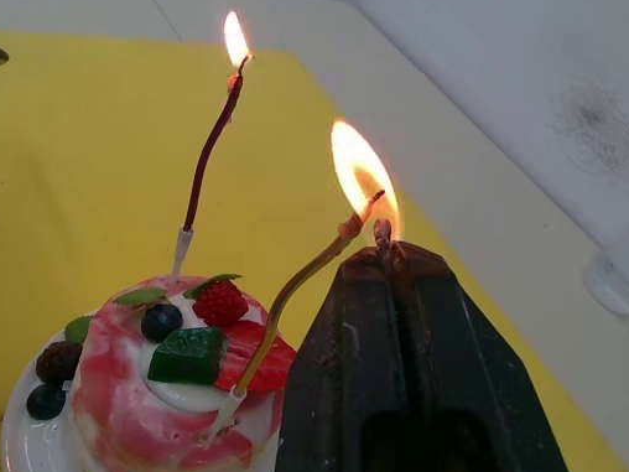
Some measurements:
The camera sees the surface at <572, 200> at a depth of 25.2in.
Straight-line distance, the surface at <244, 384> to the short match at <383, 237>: 3.4in.
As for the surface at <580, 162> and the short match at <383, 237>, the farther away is the surface at <580, 162>.
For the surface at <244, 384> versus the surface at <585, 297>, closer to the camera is the surface at <244, 384>.
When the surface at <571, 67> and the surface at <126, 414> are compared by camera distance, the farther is the surface at <571, 67>.
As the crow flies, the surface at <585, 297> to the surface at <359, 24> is 20.2in.
